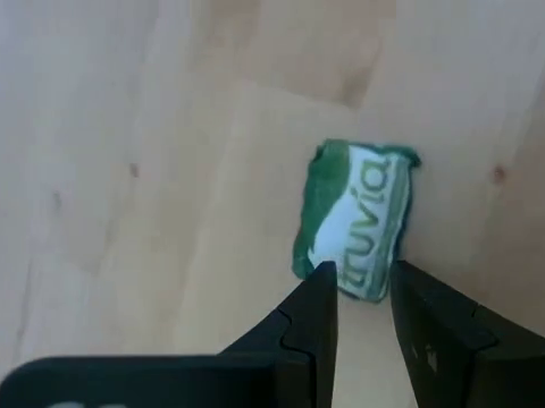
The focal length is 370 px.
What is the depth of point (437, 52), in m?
0.102
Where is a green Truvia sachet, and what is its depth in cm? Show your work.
Location: (358, 192)
Endpoints: (303, 204), (403, 227)
Apparent size = sqrt((403 - 303)^2 + (227 - 204)^2) = 103 px
Physical size ≈ 3.2 cm
Distance = focal length * physical size / apparent size = 370 * 3.2 / 103 = 11.5 cm
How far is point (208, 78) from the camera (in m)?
0.131
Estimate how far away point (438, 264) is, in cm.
10.5
